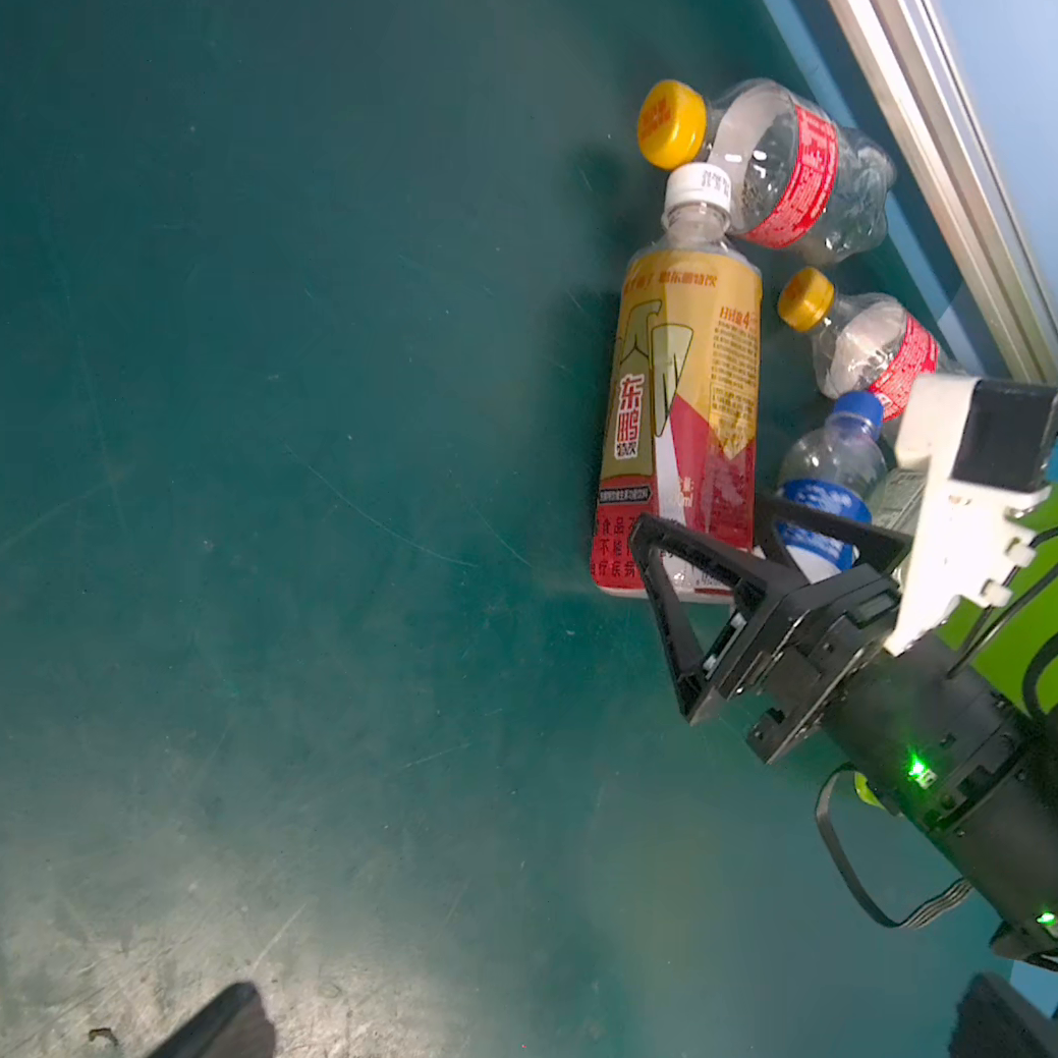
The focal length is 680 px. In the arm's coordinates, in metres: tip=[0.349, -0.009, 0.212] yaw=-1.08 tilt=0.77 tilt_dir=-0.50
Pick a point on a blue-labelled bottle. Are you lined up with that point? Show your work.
Blue-labelled bottle: at (831, 469)
Going straight down, the gripper lands at: (255, 706)
Gap right in the picture ≈ 0.267 m
Gap up in the picture ≈ 0.088 m
Picture right, in the arm's axes = (cos(yaw), sin(yaw)) = (cos(-1.08), sin(-1.08)) = (0.471, -0.882)
Picture up, in the arm's axes = (-sin(yaw), cos(yaw)) = (0.882, 0.471)
Move = gap right · picture right + gap up · picture up = 0.267 · (0.471, -0.882) + 0.088 · (0.882, 0.471) = (0.203, -0.194) m
Goal = tip + move = (0.349, -0.009) + (0.203, -0.194) = (0.552, -0.203) m
Distance to move = √(0.203² + (-0.194)²) = 0.281 m
Lined up (within 0.02 m)? 0.281 ≥ 0.02, so no
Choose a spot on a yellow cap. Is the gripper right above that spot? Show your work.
Yellow cap: at (674, 109)
Going straight down, the gripper lands at: (255, 706)
Gap right in the picture ≈ 0.164 m
Gap up in the picture ≈ 0.231 m
Picture right, in the arm's axes = (cos(yaw), sin(yaw)) = (cos(-1.08), sin(-1.08)) = (0.471, -0.882)
Picture up, in the arm's axes = (-sin(yaw), cos(yaw)) = (0.882, 0.471)
Move = gap right · picture right + gap up · picture up = 0.164 · (0.471, -0.882) + 0.231 · (0.882, 0.471) = (0.281, -0.036) m
Goal = tip + move = (0.349, -0.009) + (0.281, -0.036) = (0.630, -0.045) m
Distance to move = √(0.281² + (-0.036)²) = 0.283 m
Lined up (within 0.02 m)? 0.283 ≥ 0.02, so no
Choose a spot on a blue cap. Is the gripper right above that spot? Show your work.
Blue cap: at (858, 402)
Going straight down, the gripper lands at: (255, 706)
Gap right in the picture ≈ 0.305 m
Gap up in the picture ≈ 0.127 m
Picture right, in the arm's axes = (cos(yaw), sin(yaw)) = (cos(-1.08), sin(-1.08)) = (0.471, -0.882)
Picture up, in the arm's axes = (-sin(yaw), cos(yaw)) = (0.882, 0.471)
Move = gap right · picture right + gap up · picture up = 0.305 · (0.471, -0.882) + 0.127 · (0.882, 0.471) = (0.256, -0.209) m
Goal = tip + move = (0.349, -0.009) + (0.256, -0.209) = (0.605, -0.218) m
Distance to move = √(0.256² + (-0.209)²) = 0.330 m
Lined up (within 0.02 m)? 0.330 ≥ 0.02, so no
